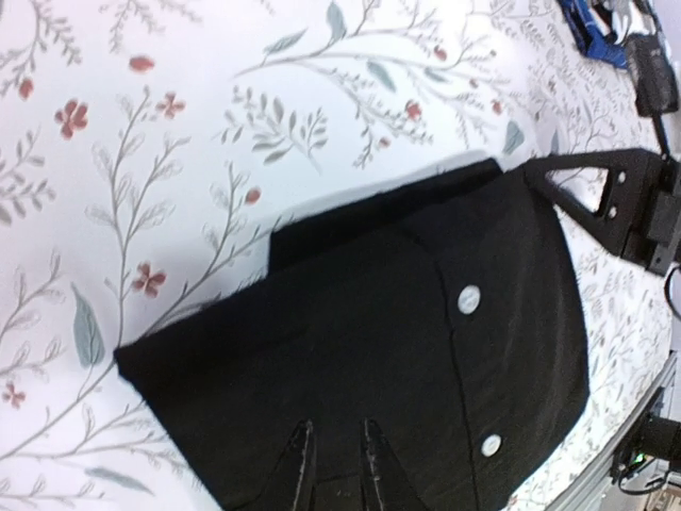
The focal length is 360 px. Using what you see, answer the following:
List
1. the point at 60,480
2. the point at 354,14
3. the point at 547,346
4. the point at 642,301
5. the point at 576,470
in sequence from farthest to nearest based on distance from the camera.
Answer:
1. the point at 642,301
2. the point at 576,470
3. the point at 547,346
4. the point at 354,14
5. the point at 60,480

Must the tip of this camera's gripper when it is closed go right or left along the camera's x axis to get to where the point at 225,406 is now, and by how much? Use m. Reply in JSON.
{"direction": "left", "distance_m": 0.044}

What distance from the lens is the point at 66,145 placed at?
0.12m

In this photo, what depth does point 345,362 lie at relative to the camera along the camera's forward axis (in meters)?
0.15

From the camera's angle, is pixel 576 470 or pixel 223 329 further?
pixel 576 470

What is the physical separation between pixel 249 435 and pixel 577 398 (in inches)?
10.00

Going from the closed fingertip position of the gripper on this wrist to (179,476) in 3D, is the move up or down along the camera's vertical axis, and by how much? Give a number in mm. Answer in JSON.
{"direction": "down", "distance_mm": 53}

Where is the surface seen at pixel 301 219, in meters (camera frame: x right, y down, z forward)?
(-0.016, -0.014, 0.164)

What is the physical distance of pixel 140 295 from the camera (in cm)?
13.4

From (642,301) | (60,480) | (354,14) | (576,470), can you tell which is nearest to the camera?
(60,480)

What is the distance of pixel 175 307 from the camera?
14.0cm

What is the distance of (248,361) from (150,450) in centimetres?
6.9

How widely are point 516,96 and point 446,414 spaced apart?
22.5 centimetres

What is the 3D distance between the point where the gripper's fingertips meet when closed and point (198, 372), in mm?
61

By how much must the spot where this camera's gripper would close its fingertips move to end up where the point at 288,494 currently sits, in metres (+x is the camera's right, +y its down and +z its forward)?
(-0.010, -0.005, -0.035)

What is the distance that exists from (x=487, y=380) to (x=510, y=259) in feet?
0.22

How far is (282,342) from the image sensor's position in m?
0.14

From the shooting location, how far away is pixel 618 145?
12.62 inches

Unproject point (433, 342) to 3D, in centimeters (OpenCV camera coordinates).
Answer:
(4.5, 4.3, 16.2)

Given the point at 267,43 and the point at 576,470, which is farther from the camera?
the point at 576,470

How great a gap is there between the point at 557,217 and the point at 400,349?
0.513ft

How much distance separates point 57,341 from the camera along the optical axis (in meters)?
0.12

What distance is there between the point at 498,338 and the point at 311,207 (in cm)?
12.1

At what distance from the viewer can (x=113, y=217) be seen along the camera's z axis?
129mm

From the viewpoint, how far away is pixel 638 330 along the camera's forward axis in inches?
13.58

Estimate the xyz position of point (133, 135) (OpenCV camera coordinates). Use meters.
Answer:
(-0.086, -0.049, 0.132)

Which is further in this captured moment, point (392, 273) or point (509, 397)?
point (509, 397)
